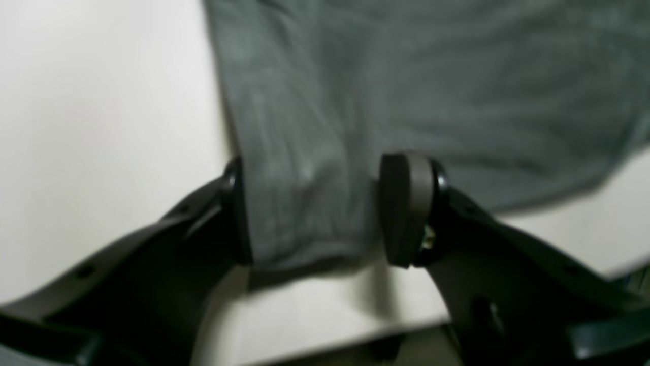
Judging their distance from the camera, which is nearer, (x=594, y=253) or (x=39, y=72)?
(x=39, y=72)

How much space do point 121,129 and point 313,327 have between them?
0.350 feet

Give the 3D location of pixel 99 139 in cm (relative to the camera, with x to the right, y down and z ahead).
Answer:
(-8.0, -1.6, 9.5)

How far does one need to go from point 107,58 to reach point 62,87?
17mm

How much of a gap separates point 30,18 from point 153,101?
0.043 m

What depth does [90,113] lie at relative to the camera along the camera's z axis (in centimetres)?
9.3

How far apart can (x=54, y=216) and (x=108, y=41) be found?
0.208 feet

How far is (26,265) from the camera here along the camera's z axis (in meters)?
0.095

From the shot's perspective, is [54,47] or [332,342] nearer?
[54,47]

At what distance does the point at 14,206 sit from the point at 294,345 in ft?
0.376

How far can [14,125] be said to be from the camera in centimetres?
8.8

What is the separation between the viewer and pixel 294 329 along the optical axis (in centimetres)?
11.7

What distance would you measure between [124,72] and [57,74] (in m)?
0.020

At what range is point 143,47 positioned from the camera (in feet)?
0.308

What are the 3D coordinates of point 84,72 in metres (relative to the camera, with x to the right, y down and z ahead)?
(-0.082, -0.038, 0.091)

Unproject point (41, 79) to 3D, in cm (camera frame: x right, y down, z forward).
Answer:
(-9.4, -3.5, 8.8)

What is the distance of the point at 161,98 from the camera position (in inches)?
3.82

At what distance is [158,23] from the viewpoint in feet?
0.310

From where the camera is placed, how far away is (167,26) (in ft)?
0.312

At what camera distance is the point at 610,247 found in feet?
0.480

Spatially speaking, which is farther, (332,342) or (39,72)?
(332,342)
